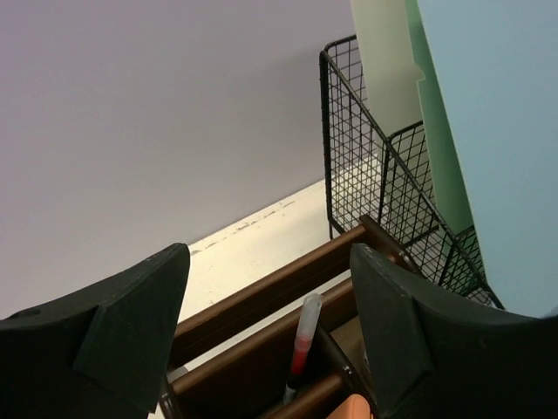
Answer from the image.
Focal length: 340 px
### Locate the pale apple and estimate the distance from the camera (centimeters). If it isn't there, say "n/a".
n/a

